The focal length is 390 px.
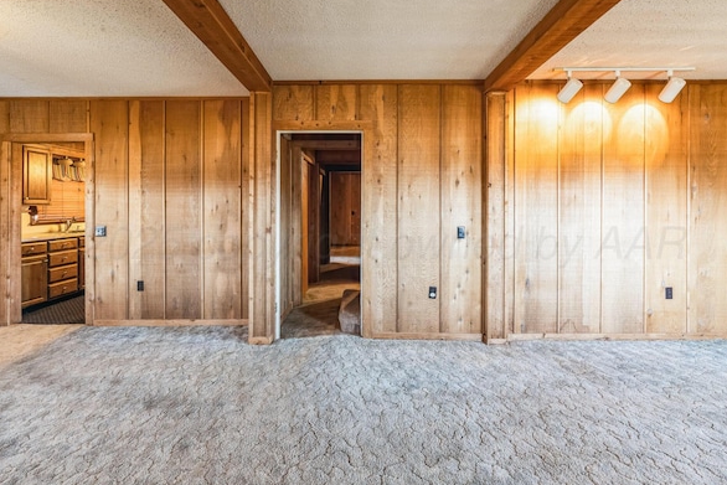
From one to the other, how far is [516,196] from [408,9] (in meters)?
2.01

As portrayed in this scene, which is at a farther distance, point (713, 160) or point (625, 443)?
point (713, 160)

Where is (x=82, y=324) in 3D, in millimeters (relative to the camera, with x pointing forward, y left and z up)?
(4224, 3040, -889)

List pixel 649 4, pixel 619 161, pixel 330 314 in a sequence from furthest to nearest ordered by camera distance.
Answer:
pixel 330 314, pixel 619 161, pixel 649 4

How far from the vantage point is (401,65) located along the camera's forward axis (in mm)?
3321

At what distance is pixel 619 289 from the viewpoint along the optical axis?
3.71 m

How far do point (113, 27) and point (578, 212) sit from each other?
4.08 metres

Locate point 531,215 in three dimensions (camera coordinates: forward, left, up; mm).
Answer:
(3723, -1618, 261)

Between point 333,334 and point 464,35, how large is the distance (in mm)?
2827

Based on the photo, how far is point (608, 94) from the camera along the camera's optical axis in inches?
138

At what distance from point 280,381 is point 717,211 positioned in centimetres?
431

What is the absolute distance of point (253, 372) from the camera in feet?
9.56

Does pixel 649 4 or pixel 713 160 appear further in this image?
pixel 713 160

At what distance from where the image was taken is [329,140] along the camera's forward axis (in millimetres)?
5100

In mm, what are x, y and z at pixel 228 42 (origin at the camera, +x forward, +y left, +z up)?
(2642, 907, 1346)

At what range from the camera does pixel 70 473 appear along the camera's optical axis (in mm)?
1748

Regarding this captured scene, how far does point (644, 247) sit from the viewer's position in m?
3.71

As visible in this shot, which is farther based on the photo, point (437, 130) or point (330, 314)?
point (330, 314)

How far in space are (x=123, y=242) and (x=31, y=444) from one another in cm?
265

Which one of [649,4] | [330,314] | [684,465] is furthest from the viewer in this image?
[330,314]

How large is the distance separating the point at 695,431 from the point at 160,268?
459cm

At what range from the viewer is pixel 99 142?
422cm

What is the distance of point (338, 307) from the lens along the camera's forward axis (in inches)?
202
